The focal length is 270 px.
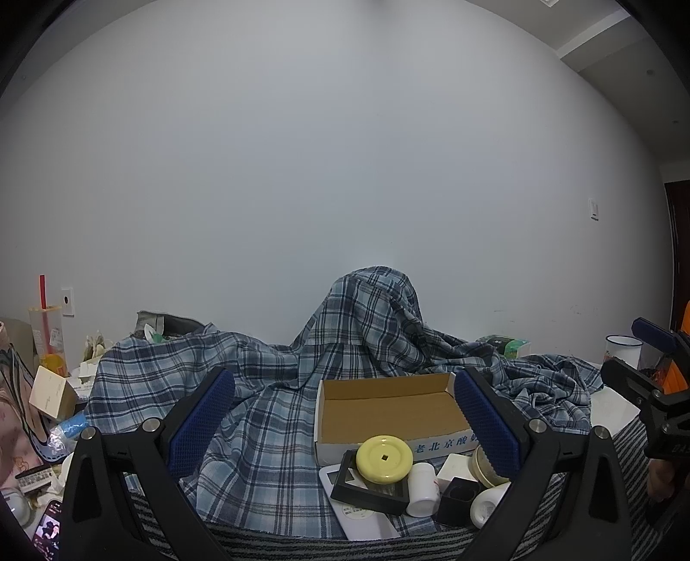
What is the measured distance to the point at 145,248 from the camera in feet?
1.82

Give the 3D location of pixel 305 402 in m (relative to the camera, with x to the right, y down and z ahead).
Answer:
(-0.065, 0.184, 0.409)

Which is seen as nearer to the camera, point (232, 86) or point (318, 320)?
point (318, 320)

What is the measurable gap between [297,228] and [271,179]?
14.3 cm

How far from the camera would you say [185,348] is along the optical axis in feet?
1.31

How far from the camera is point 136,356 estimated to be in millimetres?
325

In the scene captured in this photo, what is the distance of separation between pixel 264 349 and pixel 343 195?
1.313 feet

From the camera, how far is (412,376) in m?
0.44

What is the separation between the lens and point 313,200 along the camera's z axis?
0.61 m

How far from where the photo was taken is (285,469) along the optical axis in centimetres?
25.2

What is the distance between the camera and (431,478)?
201 mm

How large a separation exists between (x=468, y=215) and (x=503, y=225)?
13.7cm

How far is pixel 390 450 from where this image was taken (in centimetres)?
23.5

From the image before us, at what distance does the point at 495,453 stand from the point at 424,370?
494 mm

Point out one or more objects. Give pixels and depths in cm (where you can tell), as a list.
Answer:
- open cardboard box (388,410): 39.8 cm
- yellow round lid (384,458): 23.1 cm
- black cube (459,503): 15.7 cm
- phone (48,531)
- white remote (358,518): 16.7 cm
- white bottle (423,488): 18.6 cm

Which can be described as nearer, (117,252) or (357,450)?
(357,450)

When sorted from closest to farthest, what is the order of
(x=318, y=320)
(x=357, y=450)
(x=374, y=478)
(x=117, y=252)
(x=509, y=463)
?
(x=509, y=463), (x=374, y=478), (x=357, y=450), (x=318, y=320), (x=117, y=252)

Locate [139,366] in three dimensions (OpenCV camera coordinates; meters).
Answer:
(-0.326, 0.119, 0.317)
